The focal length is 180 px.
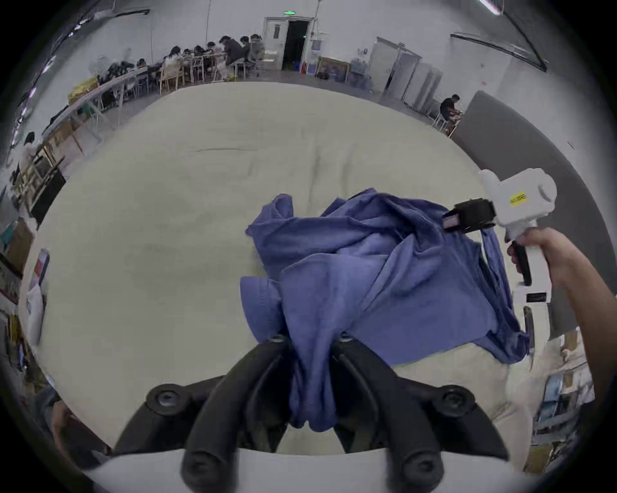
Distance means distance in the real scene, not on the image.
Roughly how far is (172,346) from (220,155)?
0.337 meters

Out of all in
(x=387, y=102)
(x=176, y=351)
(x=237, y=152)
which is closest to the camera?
(x=176, y=351)

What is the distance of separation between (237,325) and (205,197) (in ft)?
0.642

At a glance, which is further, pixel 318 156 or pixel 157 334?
pixel 318 156

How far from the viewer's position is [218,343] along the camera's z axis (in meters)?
0.156

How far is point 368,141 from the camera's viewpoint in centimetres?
45.6

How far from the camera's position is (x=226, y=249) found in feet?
0.691

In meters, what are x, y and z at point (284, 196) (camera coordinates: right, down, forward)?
(-0.036, -0.074, 0.259)

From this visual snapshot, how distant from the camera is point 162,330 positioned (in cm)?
14.6

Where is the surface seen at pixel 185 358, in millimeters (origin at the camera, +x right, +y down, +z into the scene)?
(-129, 116, 139)

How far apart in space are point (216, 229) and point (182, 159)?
8.60 inches

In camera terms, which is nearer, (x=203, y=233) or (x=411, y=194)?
(x=203, y=233)

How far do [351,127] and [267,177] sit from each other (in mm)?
398

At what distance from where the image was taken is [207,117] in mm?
410

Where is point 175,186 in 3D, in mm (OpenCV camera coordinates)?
(-228, -104, 250)

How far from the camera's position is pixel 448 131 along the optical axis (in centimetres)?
324.5

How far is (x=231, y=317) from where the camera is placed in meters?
0.172

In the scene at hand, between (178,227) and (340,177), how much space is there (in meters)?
0.288

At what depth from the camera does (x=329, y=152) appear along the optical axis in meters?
0.372

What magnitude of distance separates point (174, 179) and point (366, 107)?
36.32 inches

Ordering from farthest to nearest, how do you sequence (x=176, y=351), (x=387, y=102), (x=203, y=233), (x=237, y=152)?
1. (x=387, y=102)
2. (x=237, y=152)
3. (x=203, y=233)
4. (x=176, y=351)

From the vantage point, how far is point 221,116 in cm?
41.8

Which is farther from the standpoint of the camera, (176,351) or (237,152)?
(237,152)
